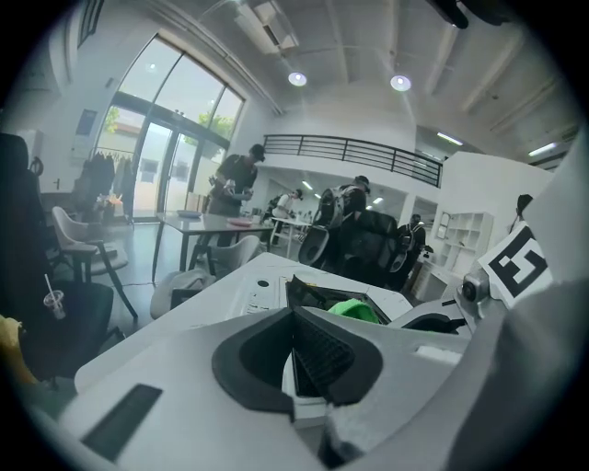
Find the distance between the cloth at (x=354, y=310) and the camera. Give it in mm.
106 mm
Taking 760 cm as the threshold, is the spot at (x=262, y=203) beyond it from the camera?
no
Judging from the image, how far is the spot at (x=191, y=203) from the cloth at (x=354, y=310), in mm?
4058 mm
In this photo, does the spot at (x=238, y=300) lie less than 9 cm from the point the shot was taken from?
no
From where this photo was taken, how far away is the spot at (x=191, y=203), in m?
3.069 m
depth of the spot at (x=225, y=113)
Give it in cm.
315.1 cm
